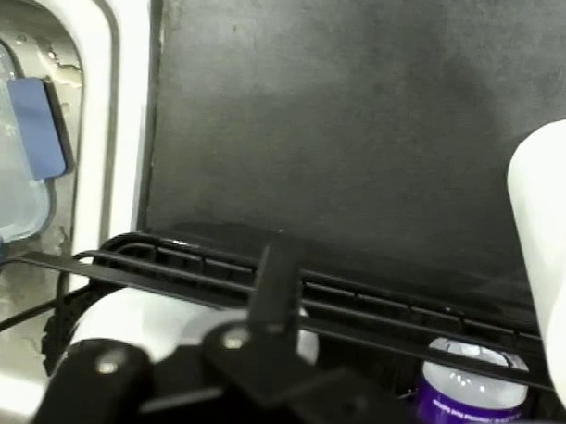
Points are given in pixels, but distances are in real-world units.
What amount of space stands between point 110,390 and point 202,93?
303 millimetres

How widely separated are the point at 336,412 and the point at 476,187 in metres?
0.290

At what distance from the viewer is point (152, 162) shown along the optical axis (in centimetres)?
40.9

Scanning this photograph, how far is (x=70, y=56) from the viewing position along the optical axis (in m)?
0.543

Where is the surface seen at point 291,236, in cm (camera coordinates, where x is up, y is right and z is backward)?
(-1.4, 0.5, -39.5)

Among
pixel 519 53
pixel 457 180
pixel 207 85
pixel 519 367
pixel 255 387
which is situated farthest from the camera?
pixel 207 85

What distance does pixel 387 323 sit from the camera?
30.6 cm

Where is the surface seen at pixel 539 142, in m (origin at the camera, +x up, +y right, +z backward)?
(0.034, 0.125, -0.318)

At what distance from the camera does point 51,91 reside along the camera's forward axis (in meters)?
0.556

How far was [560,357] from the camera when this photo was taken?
0.529 feet

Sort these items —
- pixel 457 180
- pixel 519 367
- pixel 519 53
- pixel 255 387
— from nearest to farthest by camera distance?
1. pixel 255 387
2. pixel 519 367
3. pixel 519 53
4. pixel 457 180

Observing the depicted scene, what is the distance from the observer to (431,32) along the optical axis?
1.140 ft

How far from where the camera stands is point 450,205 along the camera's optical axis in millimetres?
365

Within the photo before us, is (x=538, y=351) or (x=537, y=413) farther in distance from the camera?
(x=537, y=413)

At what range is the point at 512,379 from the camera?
276 millimetres

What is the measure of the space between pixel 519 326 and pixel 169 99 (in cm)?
22.8

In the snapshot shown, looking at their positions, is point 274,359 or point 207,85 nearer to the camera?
point 274,359

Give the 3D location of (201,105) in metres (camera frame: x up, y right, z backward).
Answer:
(0.061, -0.045, -0.392)

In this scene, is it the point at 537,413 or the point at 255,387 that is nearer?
the point at 255,387

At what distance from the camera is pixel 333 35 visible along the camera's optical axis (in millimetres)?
362

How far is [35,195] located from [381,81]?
1.098 feet

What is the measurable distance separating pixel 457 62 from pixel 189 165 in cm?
16.3
